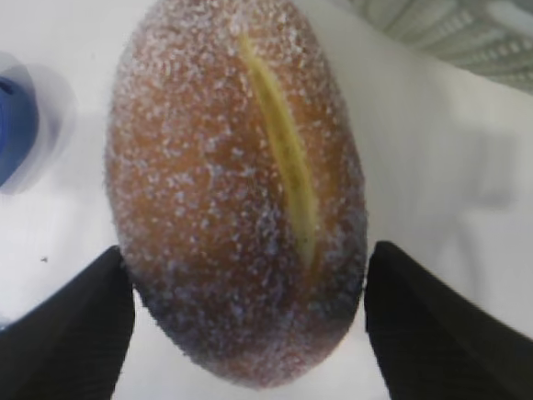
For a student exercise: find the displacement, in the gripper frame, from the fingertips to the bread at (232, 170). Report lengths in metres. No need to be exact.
It's 0.00 m to the left, 0.03 m up and 0.02 m back.
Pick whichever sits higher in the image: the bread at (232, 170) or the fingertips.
In the image, the bread at (232, 170) appears higher than the fingertips.
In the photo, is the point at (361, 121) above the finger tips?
Yes.
